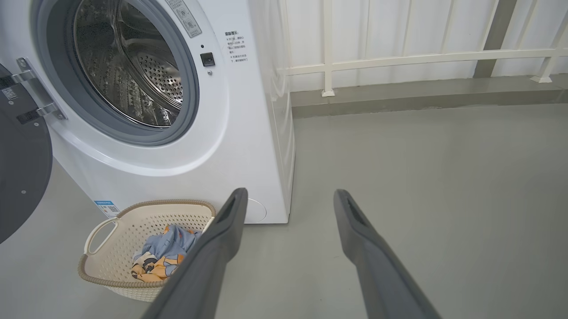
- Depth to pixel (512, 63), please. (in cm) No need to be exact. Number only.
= 105
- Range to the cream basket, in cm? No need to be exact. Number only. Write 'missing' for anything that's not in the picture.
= 58
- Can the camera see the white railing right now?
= yes
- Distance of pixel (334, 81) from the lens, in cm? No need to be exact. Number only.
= 120
